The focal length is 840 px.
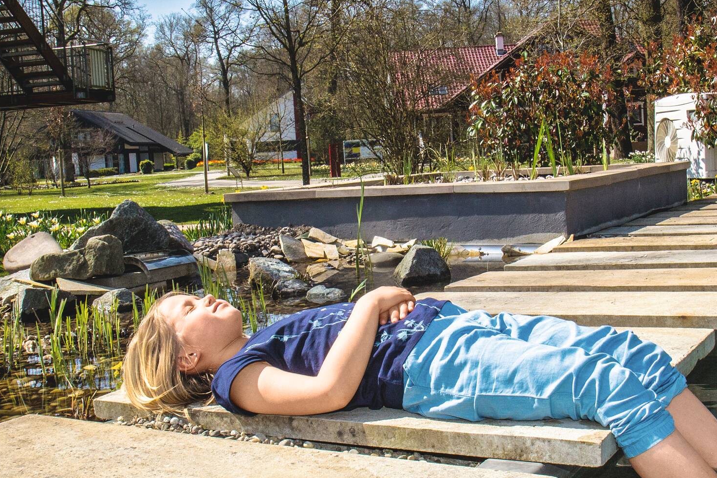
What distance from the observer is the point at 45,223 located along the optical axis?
30.5 feet

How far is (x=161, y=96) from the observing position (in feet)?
222

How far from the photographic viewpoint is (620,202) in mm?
8026

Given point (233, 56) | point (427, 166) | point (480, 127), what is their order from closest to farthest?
point (480, 127), point (427, 166), point (233, 56)

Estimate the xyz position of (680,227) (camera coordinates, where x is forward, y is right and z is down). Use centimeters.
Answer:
(652, 254, -9)

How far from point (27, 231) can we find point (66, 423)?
686 cm

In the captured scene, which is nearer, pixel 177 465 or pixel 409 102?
pixel 177 465

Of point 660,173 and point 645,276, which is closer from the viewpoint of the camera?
point 645,276

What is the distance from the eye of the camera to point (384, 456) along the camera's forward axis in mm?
2318

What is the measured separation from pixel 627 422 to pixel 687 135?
11.4m

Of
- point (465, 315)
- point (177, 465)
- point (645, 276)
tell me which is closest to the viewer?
point (177, 465)

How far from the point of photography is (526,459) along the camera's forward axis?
2007 mm

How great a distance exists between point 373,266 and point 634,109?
11.5 metres

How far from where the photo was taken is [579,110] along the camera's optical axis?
9.16 metres

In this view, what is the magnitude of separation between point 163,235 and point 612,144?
5.44m

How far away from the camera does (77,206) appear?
1866 cm

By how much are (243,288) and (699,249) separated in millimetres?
3378

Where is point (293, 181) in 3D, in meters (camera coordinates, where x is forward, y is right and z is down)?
(27.28, -2.11, -1.85)

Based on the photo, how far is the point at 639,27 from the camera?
1742cm

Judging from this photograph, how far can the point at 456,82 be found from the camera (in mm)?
13947

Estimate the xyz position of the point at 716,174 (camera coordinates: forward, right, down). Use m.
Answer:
(12.09, 5.26, -0.94)

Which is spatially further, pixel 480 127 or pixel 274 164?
pixel 274 164

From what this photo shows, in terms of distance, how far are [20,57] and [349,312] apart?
52.7 ft
